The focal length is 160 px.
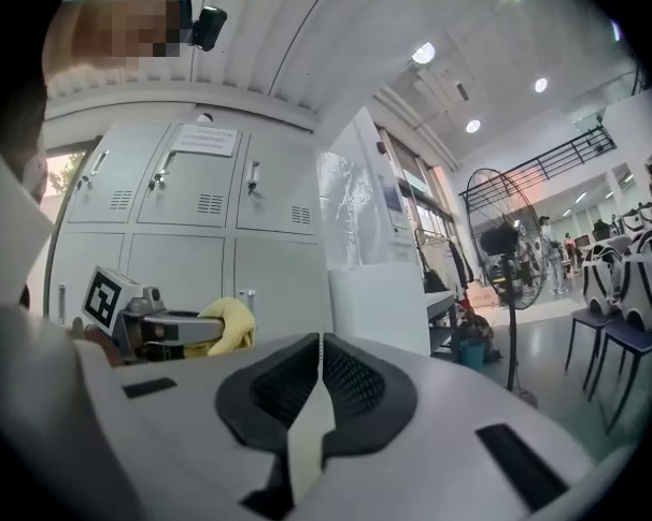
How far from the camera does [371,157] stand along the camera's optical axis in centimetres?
178.0

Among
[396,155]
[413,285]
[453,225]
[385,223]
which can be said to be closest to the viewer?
[413,285]

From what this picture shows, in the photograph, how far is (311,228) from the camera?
0.557 m

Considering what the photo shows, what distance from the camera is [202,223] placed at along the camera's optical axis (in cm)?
37.8

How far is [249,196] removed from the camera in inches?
18.27

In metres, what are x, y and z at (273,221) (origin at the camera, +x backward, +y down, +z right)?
(-0.490, -0.122, -0.164)

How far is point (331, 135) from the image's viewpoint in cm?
133.8

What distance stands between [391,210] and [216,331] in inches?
71.92

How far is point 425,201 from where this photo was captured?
304.2 cm

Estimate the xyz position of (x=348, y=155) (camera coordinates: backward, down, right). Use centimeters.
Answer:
(-154.9, -112.7, 23.8)

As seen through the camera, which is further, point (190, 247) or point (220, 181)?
point (220, 181)

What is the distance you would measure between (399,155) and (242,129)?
146.00 inches

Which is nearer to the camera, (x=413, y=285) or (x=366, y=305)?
(x=366, y=305)

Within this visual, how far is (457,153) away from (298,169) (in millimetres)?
6466

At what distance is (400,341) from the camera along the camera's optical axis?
604mm

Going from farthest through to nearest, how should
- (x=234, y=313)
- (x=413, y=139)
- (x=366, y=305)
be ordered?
(x=413, y=139)
(x=366, y=305)
(x=234, y=313)

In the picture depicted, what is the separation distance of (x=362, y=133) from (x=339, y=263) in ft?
7.053

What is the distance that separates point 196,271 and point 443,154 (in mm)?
6309

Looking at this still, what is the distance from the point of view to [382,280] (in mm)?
609

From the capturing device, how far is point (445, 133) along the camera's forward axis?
3.373 metres

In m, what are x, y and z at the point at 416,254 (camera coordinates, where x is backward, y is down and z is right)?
(-1.764, -0.072, 1.063)

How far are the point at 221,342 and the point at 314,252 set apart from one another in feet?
1.333

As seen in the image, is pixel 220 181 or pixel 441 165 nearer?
pixel 220 181
